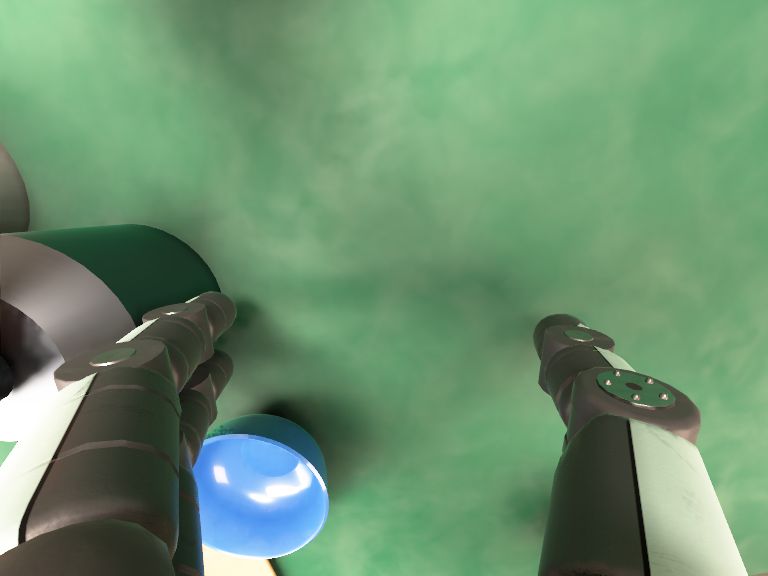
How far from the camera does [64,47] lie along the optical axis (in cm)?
14.3

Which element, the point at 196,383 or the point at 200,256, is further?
the point at 200,256

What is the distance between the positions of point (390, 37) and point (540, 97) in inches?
3.05

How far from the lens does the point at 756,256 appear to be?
0.168m

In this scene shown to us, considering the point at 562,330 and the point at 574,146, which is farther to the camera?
the point at 574,146

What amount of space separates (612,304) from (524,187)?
0.287ft

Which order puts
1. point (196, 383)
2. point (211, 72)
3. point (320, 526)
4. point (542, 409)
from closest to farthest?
point (196, 383)
point (211, 72)
point (320, 526)
point (542, 409)

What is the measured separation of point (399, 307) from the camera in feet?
0.581

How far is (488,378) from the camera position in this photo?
189mm

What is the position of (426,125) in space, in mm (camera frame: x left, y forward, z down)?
(-21, 151, -81)

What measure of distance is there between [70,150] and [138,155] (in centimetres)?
3.5

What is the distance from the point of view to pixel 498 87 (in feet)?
0.482

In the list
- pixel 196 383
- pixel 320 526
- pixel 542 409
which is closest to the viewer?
pixel 196 383

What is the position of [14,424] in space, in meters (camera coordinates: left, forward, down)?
(0.135, 0.111, 0.050)

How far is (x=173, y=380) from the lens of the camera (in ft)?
0.296

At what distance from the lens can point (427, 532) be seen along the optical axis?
0.224 metres

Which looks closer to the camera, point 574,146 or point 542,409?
point 574,146

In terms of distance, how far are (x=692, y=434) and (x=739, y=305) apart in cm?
17.1

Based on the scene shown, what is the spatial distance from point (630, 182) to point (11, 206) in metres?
0.320

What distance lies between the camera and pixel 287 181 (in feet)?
0.521

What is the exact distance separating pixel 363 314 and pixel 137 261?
0.109 m

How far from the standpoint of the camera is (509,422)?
19.8cm

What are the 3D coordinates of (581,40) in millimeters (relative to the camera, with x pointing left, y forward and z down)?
(-92, 141, -116)
